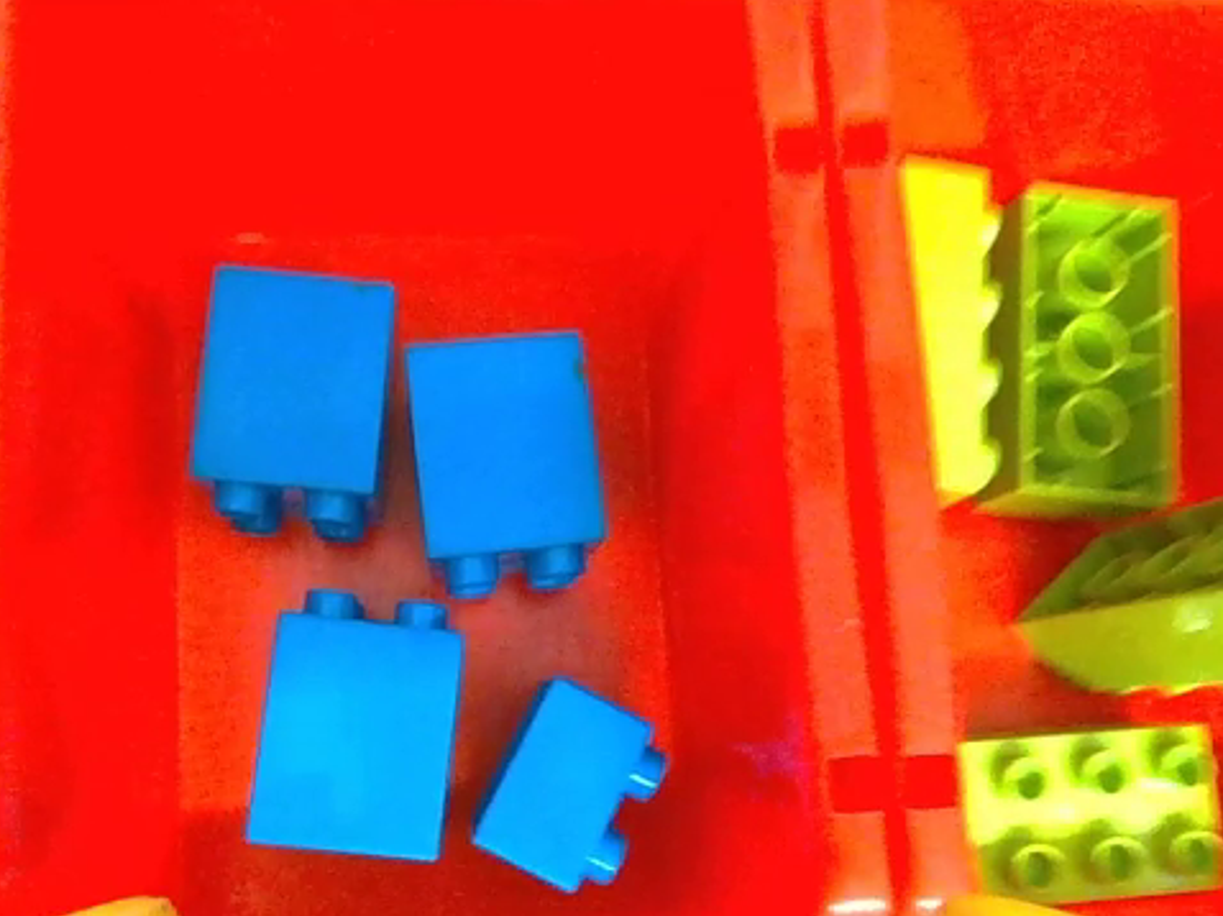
6 cm wide hole, the blue brick at (x=351, y=771) pass or not
Reply YES or NO.
YES
Estimate the camera's range to the blue brick at (x=351, y=771). Tell me briefly.
Estimated at 17 cm.
the depth at the lime-green lego at (x=1075, y=814)? Tell me briefly.
19 cm.
For the log: distance between the red tray at (x=584, y=149) and the blue brick at (x=351, y=771)? Tell me briefly.
Somewhere around 12 cm.
